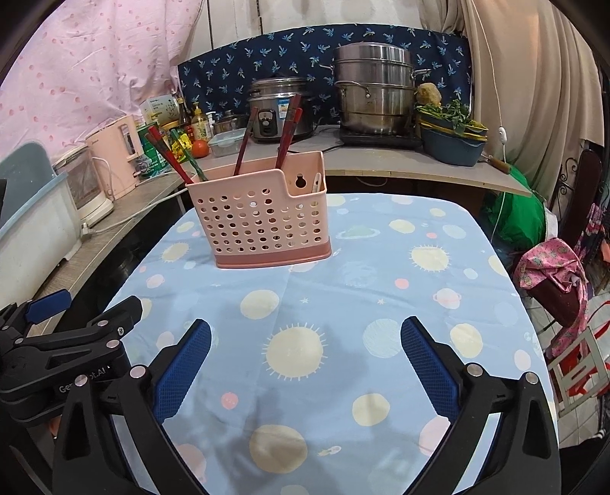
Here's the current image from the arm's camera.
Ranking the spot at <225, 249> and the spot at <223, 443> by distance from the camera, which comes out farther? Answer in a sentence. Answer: When the spot at <225, 249> and the spot at <223, 443> are compared by camera distance, the farther is the spot at <225, 249>.
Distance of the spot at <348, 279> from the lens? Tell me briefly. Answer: The spot at <348, 279> is at a depth of 0.314 metres.
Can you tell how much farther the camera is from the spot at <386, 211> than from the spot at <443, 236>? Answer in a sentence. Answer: Measured from the camera, the spot at <386, 211> sits behind the spot at <443, 236> by 0.075 metres.
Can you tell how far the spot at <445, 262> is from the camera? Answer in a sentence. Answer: The photo places the spot at <445, 262> at a depth of 0.315 metres.
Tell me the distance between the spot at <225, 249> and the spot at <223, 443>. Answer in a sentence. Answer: The estimated distance from the spot at <223, 443> to the spot at <225, 249> is 0.265 metres.
